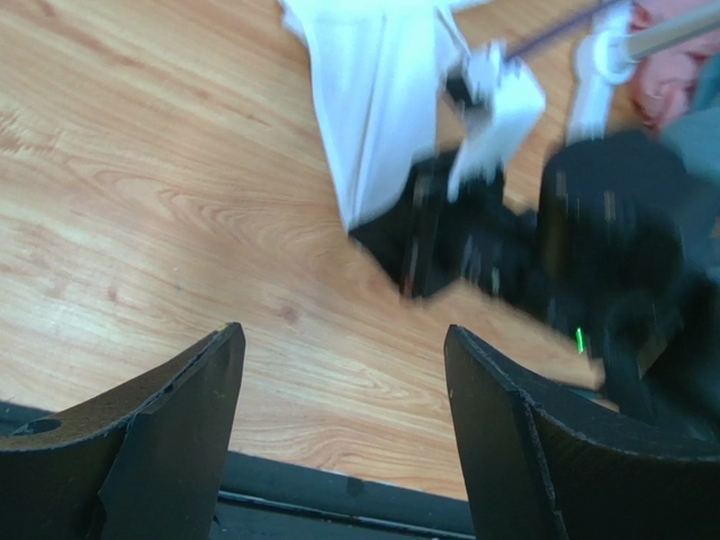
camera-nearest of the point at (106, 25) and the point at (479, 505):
the point at (479, 505)
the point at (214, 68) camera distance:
36.6 centimetres
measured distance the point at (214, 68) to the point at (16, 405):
27.8 centimetres
